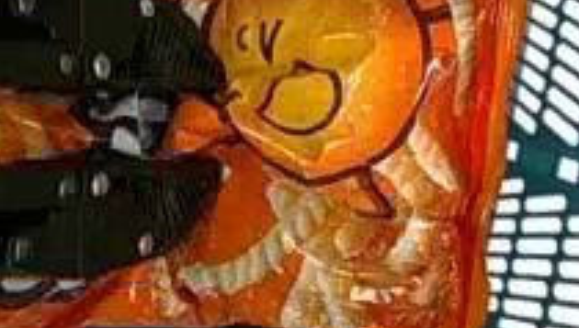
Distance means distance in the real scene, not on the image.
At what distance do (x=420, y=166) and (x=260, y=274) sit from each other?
0.061 metres

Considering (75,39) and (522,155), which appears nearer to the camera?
(75,39)

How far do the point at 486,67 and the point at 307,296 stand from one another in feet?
0.293

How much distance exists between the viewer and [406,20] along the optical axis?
0.159m

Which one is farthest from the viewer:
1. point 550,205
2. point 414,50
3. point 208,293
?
point 550,205

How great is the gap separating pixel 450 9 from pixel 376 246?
0.073 metres

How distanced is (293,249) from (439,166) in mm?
52

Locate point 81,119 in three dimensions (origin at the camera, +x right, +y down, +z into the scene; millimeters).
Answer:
(-53, -12, 169)

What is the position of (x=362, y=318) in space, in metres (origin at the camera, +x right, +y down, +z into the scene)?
(0.023, 0.048, 0.189)

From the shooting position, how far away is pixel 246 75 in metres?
0.173

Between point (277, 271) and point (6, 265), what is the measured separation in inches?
3.25

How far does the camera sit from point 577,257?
0.226 metres

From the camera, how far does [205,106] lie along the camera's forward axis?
177 millimetres

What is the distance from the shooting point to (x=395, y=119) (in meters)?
0.163

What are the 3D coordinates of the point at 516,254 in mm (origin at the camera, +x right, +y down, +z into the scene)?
(102, 41, 258)

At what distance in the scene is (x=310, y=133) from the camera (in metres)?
0.167

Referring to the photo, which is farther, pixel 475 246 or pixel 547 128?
pixel 547 128

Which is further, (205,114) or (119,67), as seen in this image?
(205,114)

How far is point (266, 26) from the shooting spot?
0.171m

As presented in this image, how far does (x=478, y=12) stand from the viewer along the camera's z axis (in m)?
0.157

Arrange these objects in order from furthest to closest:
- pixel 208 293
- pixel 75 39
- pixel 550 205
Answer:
pixel 550 205
pixel 208 293
pixel 75 39

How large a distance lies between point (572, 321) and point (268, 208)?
5.29 inches

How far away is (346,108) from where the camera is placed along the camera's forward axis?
0.163 meters
